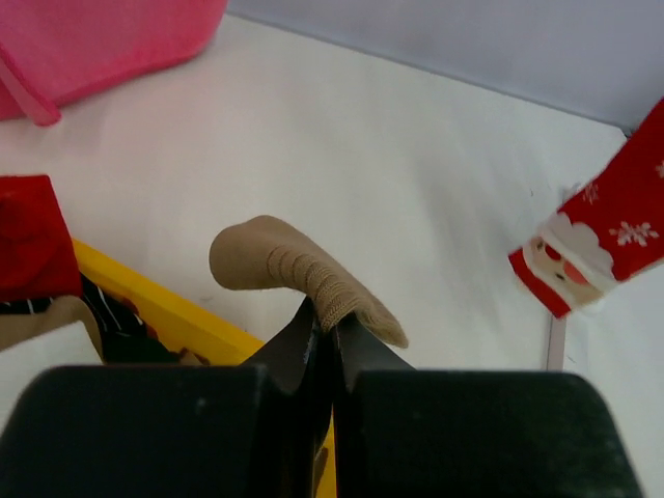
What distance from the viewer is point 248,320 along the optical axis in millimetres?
317

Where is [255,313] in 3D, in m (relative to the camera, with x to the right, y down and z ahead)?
(-0.061, 0.049, 0.321)

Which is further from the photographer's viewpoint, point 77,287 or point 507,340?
point 507,340

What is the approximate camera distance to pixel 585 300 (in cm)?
30.8

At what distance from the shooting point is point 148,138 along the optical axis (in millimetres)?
367

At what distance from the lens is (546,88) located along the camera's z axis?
671 millimetres

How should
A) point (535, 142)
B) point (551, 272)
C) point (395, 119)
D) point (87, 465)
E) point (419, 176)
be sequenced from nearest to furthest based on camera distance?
point (87, 465) → point (551, 272) → point (419, 176) → point (395, 119) → point (535, 142)

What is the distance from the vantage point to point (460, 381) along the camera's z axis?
0.110ft

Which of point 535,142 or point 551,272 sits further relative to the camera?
point 535,142

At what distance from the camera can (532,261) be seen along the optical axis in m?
0.33

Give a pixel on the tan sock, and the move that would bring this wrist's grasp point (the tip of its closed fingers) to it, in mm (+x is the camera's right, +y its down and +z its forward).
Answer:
(301, 275), offset (-6, -11, -34)

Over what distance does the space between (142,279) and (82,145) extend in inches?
6.84

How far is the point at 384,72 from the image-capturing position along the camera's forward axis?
55.1cm

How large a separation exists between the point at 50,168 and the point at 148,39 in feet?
0.48

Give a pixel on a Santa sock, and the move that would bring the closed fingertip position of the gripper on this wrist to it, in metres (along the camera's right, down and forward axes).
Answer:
(597, 250), offset (0.187, -0.019, 0.131)

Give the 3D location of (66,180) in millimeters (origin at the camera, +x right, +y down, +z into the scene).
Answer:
(-211, -57, 320)

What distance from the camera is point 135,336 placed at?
0.797ft

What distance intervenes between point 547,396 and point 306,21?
0.61m

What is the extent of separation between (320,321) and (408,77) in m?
0.54
